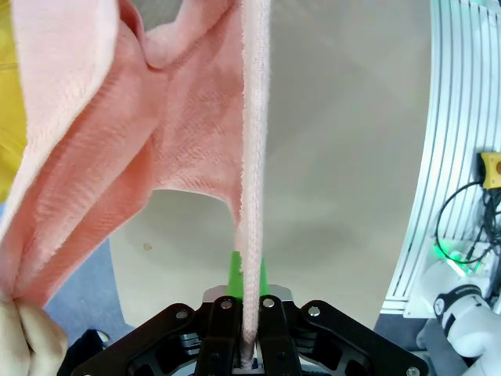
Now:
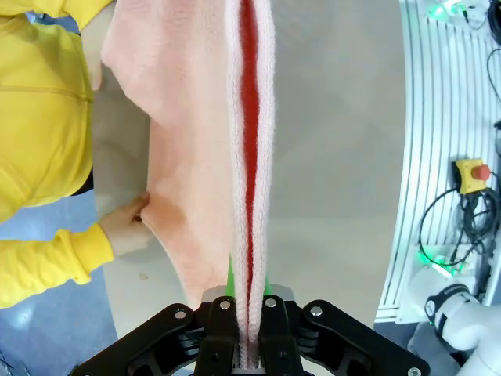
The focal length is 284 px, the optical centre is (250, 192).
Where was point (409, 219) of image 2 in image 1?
[428, 208]
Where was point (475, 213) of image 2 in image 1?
[497, 211]
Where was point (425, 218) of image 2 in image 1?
[444, 210]
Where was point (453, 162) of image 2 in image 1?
[478, 153]
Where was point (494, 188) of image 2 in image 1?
out of view
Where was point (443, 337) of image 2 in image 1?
[448, 339]
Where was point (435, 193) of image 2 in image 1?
[457, 185]
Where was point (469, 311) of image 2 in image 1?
[478, 316]
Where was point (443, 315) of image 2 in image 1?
[451, 315]
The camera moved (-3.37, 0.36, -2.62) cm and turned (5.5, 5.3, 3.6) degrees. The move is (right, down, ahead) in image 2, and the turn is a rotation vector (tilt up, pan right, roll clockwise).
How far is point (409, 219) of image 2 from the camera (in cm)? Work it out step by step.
Same point in image 1: (428, 208)
Lens distortion: too large to triangulate
Depth ≈ 63.3 cm
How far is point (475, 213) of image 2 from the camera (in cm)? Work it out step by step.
Same point in image 1: (497, 211)
Lens distortion: too large to triangulate
Depth ≈ 61.6 cm
